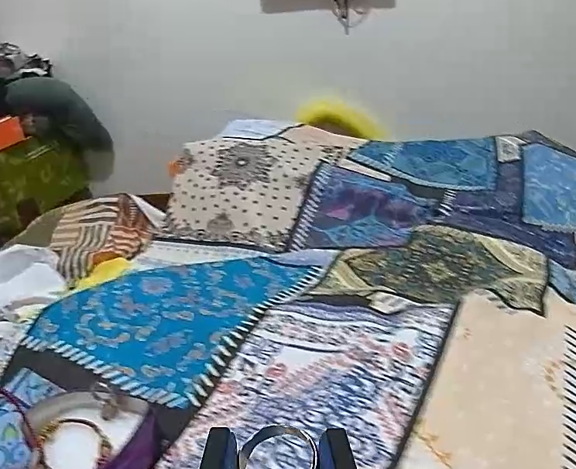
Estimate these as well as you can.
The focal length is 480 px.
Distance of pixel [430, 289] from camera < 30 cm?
no
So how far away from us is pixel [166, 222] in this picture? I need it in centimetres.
75.2 cm
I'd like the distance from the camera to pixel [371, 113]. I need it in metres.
1.510 m
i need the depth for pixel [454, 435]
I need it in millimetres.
239 mm
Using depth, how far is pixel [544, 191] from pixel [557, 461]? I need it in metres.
0.555 m
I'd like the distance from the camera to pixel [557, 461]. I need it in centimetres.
21.9 cm
